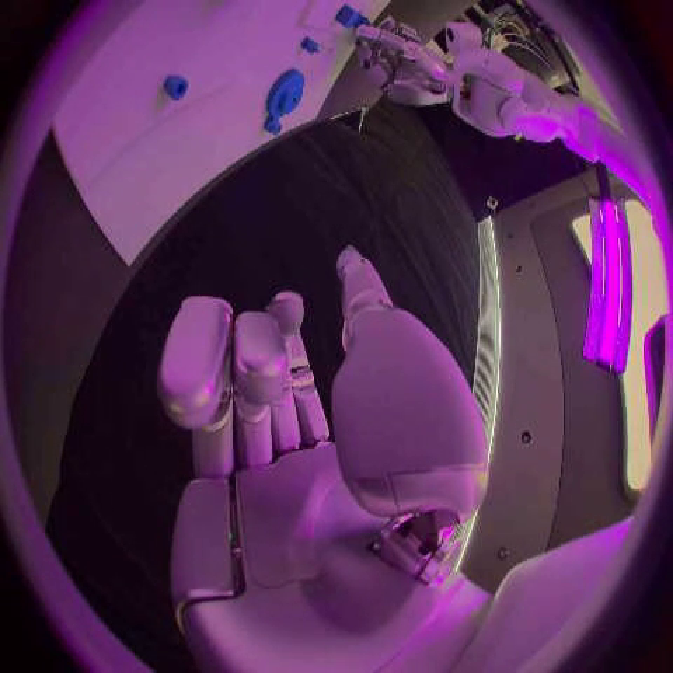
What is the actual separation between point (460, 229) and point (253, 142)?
200.2 cm

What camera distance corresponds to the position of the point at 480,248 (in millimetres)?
1794

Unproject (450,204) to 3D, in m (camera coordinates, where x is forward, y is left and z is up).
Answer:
(1.471, -1.180, 1.034)

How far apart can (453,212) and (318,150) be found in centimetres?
150.5

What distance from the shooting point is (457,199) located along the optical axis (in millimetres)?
1652

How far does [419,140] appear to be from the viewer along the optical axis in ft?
4.58

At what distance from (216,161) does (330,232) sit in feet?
1.75

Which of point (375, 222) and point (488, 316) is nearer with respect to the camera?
point (375, 222)

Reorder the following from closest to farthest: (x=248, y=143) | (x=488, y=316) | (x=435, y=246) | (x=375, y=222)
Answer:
(x=248, y=143) → (x=375, y=222) → (x=435, y=246) → (x=488, y=316)

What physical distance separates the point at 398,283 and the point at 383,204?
356mm

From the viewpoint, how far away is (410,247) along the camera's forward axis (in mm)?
951

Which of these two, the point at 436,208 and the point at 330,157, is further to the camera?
the point at 436,208

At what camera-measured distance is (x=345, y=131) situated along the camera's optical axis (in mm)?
816

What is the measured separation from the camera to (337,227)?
691 mm

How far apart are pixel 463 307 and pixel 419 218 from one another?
0.66 meters

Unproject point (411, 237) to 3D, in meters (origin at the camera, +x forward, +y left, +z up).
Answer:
(0.975, -0.461, 0.447)

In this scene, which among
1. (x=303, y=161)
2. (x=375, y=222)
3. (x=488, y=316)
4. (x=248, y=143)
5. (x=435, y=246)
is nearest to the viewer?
(x=248, y=143)

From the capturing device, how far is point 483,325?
4.660ft

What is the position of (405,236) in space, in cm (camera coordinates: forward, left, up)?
(94.5, -41.3, 43.6)

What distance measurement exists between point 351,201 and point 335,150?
0.822ft

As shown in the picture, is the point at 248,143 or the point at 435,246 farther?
the point at 435,246

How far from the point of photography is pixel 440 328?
1028mm

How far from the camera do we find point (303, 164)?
0.64m
